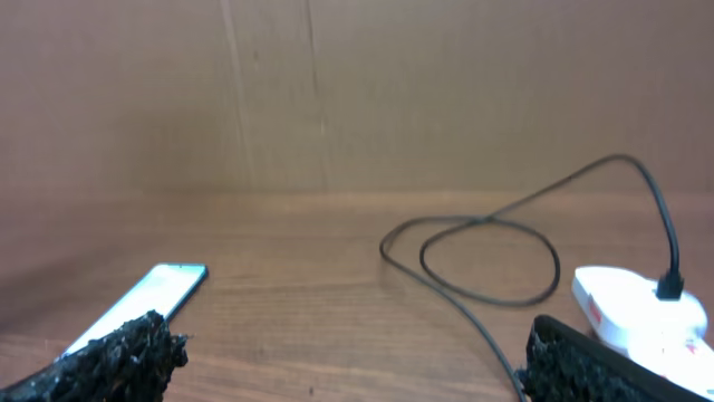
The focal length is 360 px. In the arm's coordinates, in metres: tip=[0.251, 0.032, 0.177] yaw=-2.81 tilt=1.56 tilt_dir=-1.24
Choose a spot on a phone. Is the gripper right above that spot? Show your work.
Phone: pixel (167, 285)
Spot straight below the gripper: below the image
Offset right in the image ≈ -0.232 m
Offset up in the image ≈ 0.266 m
Image right, in the arm's axes = (cos(yaw), sin(yaw)) = (cos(-2.81), sin(-2.81)) = (-0.946, -0.326)
Image up, in the arm's axes = (-sin(yaw), cos(yaw)) = (0.326, -0.946)
Move = offset right * image right + offset up * image up = -0.232 * (-0.946, -0.326) + 0.266 * (0.326, -0.946) = (0.306, -0.176) m
Target = tip + move = (0.251, 0.032) + (0.306, -0.176) = (0.557, -0.144) m
Distance to move = sqrt(0.306^2 + (-0.176)^2) = 0.353 m
Lined up (within 0.02 m)? 0.353 >= 0.02, so no
